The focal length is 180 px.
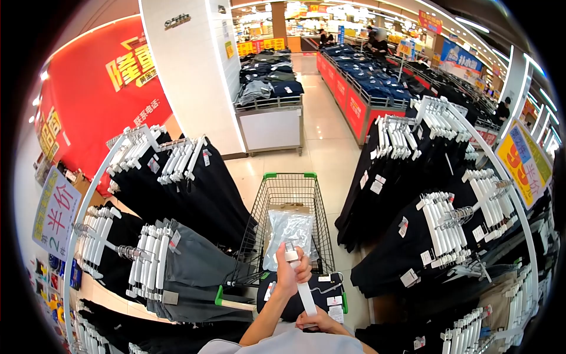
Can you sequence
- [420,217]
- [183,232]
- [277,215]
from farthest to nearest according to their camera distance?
[277,215]
[183,232]
[420,217]

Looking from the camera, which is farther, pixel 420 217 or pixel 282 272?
pixel 420 217

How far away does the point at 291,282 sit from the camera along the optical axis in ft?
1.296

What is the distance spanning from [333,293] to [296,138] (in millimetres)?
1844

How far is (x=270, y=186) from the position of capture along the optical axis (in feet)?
4.135

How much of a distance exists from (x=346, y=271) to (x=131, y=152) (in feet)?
6.201

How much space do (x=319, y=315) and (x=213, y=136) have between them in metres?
2.308

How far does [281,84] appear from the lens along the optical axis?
1.771m

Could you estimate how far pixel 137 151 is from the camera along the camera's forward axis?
24.58 inches

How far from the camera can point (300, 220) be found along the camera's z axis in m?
1.298

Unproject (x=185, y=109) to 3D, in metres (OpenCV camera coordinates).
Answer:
(-1.260, -0.943, 1.730)

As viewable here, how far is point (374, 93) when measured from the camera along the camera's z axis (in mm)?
1765

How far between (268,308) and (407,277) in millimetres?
616

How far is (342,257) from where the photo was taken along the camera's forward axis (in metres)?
1.612

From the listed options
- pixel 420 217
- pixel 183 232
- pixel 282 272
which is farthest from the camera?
pixel 183 232

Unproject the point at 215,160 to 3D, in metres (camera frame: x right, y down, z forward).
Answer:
(-0.451, -0.170, 1.001)

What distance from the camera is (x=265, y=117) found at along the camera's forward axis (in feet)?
6.228

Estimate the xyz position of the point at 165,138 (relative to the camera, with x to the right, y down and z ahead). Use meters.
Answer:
(-0.681, -0.271, 0.776)

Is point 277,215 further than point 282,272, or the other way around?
point 277,215

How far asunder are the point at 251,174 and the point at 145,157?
168.1 cm

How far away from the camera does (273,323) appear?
14.78 inches

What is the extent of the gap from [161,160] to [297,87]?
1561 millimetres
